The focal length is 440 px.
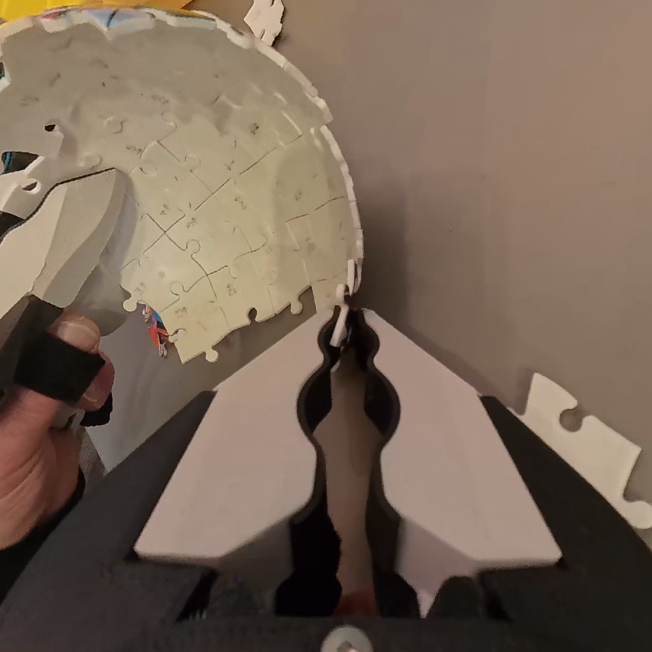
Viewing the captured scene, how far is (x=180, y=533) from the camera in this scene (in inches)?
2.57

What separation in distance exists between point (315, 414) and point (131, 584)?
5.3cm

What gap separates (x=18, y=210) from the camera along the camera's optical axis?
0.16 meters

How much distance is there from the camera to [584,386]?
102 millimetres

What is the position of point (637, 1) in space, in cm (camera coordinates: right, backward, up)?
(7.7, -11.0, 7.9)

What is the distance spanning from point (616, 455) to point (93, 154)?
0.19 m

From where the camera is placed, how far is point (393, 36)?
0.17 meters

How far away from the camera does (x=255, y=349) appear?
20.1 cm

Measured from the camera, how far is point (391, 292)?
0.493 ft

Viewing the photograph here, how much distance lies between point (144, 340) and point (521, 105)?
246mm

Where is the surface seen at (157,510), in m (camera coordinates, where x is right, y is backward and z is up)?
(-0.027, -0.069, -0.030)

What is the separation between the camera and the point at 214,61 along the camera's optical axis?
0.12 meters

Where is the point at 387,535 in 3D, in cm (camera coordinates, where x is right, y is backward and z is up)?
(1.0, -6.9, -3.5)

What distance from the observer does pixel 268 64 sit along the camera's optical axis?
0.374 feet

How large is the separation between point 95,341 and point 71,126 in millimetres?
78

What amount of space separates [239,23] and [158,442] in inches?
10.23

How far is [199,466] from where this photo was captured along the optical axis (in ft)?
0.25
